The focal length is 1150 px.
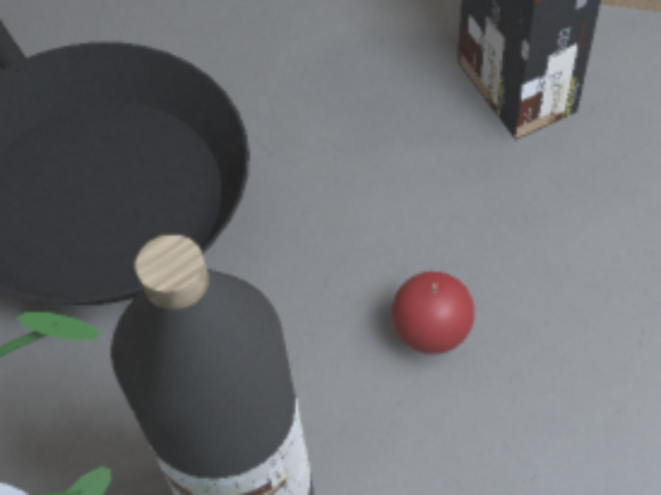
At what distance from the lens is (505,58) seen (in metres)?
0.898

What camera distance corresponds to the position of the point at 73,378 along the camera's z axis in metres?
0.850

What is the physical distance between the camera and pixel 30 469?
0.813 meters

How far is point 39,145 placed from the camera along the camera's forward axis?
96.1 cm

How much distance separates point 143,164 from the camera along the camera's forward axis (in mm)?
946

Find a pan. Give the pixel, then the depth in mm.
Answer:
(75, 157), 953 mm

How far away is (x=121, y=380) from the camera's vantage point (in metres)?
0.583

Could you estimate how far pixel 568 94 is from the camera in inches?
36.62

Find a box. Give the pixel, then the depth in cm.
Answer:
(530, 1), 82.3 cm
